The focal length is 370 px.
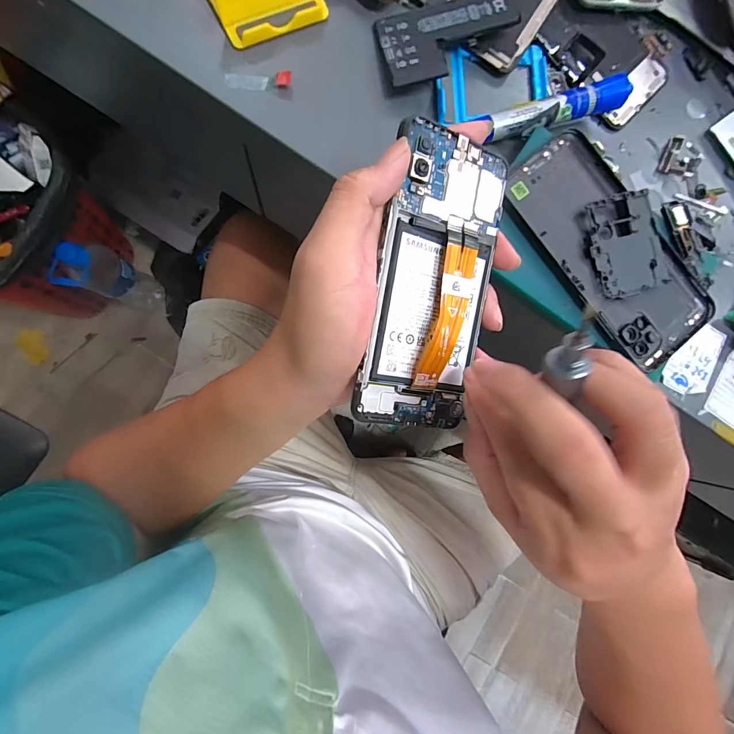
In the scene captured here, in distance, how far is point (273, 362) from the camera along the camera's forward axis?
0.193 meters

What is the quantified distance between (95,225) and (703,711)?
3.319ft

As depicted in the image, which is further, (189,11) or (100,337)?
(100,337)

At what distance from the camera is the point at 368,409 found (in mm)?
202

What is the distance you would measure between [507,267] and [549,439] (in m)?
0.119

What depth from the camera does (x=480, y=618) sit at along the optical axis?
38.00 inches

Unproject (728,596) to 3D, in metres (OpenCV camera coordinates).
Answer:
(1.013, 0.644, 1.050)

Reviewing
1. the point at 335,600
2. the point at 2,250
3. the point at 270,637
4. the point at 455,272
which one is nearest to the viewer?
the point at 455,272

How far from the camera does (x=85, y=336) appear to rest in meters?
0.890

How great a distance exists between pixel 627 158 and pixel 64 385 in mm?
1100

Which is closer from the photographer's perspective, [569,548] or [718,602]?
[569,548]

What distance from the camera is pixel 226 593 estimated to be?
0.232 meters

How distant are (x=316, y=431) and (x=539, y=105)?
1.303 ft

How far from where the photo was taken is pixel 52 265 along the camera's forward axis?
24.41 inches

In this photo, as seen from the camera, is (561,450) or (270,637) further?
(270,637)

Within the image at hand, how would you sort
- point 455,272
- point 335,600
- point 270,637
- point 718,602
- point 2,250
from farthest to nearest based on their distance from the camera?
1. point 718,602
2. point 2,250
3. point 335,600
4. point 270,637
5. point 455,272

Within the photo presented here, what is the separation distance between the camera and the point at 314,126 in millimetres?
260

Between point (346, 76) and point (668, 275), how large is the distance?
10.29 inches

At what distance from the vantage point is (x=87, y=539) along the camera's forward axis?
22.5 centimetres

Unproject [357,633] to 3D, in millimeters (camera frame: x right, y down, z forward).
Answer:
(-8, 217, 306)

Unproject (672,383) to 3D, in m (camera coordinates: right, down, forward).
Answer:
(0.226, 0.012, 0.278)

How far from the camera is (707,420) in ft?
0.913

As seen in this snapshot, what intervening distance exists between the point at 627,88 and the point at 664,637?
352mm
